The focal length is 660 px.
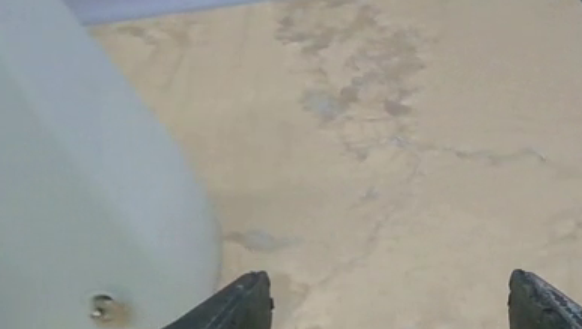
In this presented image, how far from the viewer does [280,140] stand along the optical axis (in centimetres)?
43.8

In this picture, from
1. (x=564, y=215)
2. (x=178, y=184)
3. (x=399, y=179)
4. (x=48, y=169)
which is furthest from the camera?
(x=399, y=179)

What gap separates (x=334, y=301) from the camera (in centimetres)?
34.2

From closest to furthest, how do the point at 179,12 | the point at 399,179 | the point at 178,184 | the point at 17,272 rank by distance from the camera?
the point at 17,272
the point at 178,184
the point at 399,179
the point at 179,12

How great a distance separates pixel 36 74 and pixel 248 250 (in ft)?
0.52

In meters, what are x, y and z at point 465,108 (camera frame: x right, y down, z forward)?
(0.120, -0.038, 0.439)

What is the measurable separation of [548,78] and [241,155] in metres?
0.22

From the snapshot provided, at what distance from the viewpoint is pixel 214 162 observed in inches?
16.90

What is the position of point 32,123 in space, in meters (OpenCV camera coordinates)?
(-0.094, -0.014, 0.259)

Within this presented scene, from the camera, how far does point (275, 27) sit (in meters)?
0.54

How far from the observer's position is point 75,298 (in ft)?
1.03

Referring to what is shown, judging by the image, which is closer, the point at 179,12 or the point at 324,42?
the point at 324,42

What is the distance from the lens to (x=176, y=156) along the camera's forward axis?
343 millimetres

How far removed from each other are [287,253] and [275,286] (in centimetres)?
2.3

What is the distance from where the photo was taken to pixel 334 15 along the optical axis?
539 millimetres

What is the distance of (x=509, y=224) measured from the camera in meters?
0.36

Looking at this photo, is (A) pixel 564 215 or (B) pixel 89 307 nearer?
(B) pixel 89 307

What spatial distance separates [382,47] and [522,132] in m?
0.14

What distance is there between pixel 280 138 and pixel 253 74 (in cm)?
7.5

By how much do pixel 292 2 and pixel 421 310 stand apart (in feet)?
1.04

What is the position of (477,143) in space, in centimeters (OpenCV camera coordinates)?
(12.2, -1.4, 41.5)

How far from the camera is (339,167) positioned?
412 millimetres

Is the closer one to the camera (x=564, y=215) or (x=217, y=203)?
(x=564, y=215)
